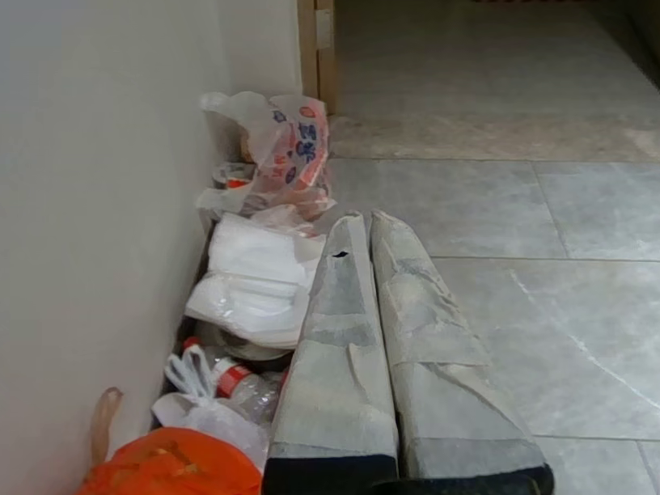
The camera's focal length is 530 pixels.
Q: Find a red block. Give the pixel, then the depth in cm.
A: not in frame
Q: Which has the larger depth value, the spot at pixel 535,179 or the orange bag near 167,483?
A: the spot at pixel 535,179
